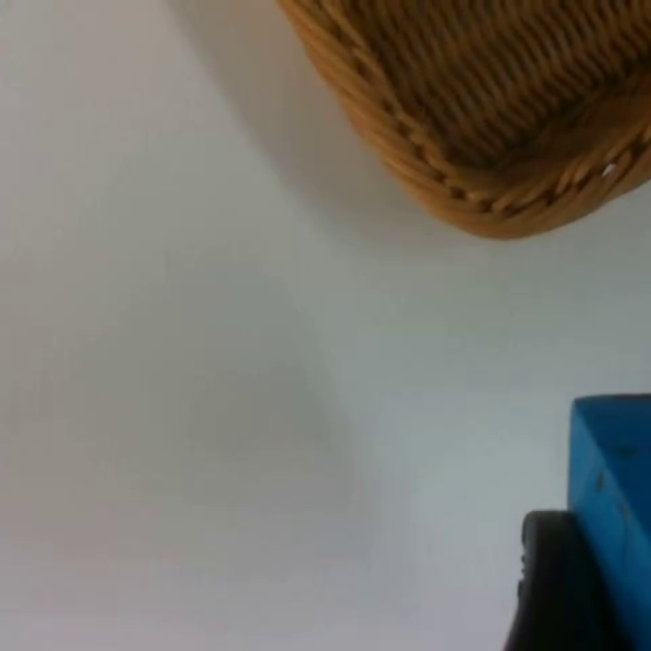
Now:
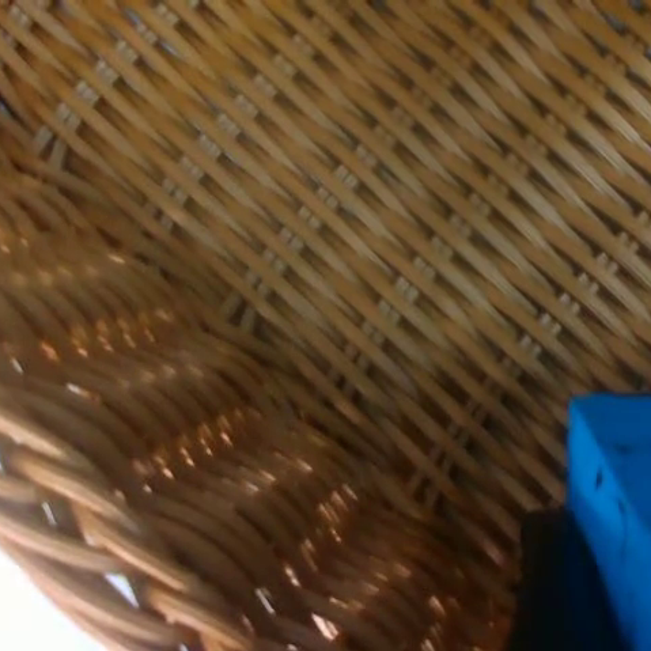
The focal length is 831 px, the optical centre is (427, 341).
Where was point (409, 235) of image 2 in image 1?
out of view
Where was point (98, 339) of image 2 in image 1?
out of view
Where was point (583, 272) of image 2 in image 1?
out of view
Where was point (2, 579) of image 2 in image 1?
out of view
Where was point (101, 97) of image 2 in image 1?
out of view
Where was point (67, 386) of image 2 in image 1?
out of view
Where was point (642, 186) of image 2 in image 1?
out of view
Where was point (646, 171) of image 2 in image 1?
out of view
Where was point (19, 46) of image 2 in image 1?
out of view
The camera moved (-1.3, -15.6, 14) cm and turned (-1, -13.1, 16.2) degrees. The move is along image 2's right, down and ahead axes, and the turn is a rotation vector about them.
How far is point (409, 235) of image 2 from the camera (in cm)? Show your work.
In image 1: out of view, so can't triangulate
Estimated depth: about 15.7 cm
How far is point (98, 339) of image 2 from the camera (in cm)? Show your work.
In image 1: out of view, so can't triangulate
Estimated depth: about 13.1 cm
